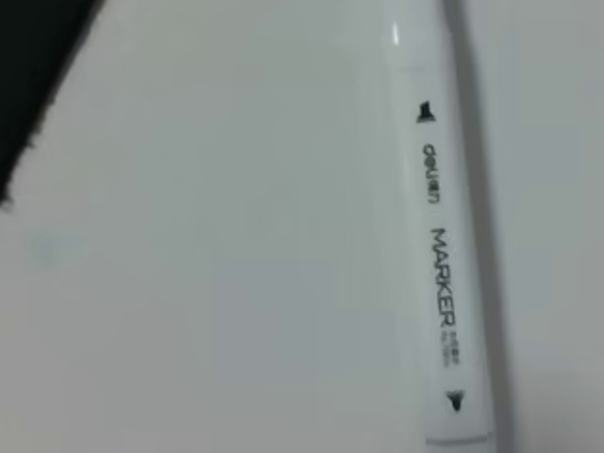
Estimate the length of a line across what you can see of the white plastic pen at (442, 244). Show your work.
Actual size ≈ 1.4 cm
Edges: (410, 248), (475, 241)
Size in the image = √((475 - 410)² + (248 - 241)²) = 65 px
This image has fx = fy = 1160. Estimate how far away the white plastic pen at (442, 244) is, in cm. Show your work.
Depth = focal length × actual size / size in the image = 1160 × 1.4 / 65 = 25.0 cm
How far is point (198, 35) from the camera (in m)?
0.254
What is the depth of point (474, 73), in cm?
25.4
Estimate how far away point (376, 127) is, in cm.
25.5
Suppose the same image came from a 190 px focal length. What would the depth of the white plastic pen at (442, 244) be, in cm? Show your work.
Depth = focal length × actual size / size in the image = 190 × 1.4 / 65 = 4.1 cm
